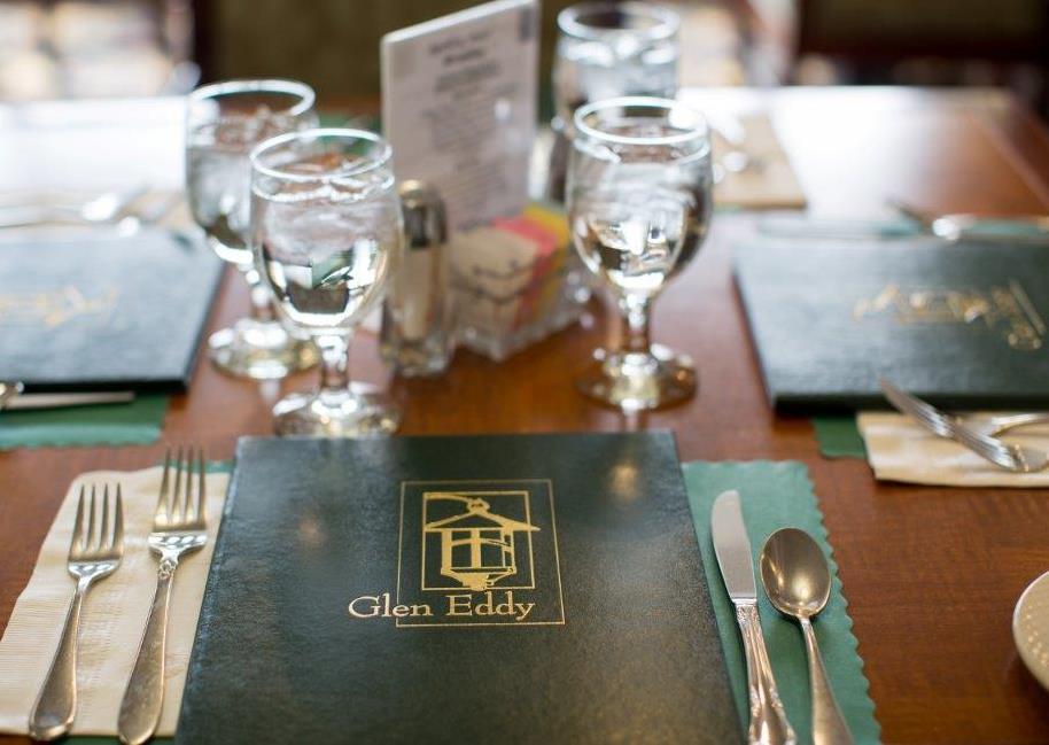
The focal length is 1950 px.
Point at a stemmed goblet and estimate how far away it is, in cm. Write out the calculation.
Position in the image: (639, 233)
Edges: (637, 410), (639, 98)
Size in the image = sqrt((639 - 637)**2 + (410 - 98)**2) = 312 px
True size ~ 17.3 cm
Distance from the camera = focal length * true size / size in the image = 1950 * 17.3 / 312 = 108.1 cm
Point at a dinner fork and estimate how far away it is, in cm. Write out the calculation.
Position in the image: (86, 572)
Edges: (45, 739), (107, 484)
Size in the image = sqrt((107 - 45)**2 + (739 - 484)**2) = 262 px
True size ~ 12.7 cm
Distance from the camera = focal length * true size / size in the image = 1950 * 12.7 / 262 = 94.5 cm
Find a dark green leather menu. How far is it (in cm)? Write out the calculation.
Position in the image: (457, 598)
Edges: (204, 598), (705, 594)
Size in the image = sqrt((705 - 204)**2 + (598 - 594)**2) = 501 px
True size ~ 23.4 cm
Distance from the camera = focal length * true size / size in the image = 1950 * 23.4 / 501 = 91.1 cm
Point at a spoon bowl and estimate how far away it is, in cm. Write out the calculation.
Position in the image: (795, 573)
Edges: (782, 528), (809, 618)
Size in the image = sqrt((809 - 782)**2 + (618 - 528)**2) = 94 px
True size ~ 4.5 cm
Distance from the camera = focal length * true size / size in the image = 1950 * 4.5 / 94 = 93.4 cm
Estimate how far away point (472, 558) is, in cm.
93.9
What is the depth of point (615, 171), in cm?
106.9
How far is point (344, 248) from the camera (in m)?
1.019
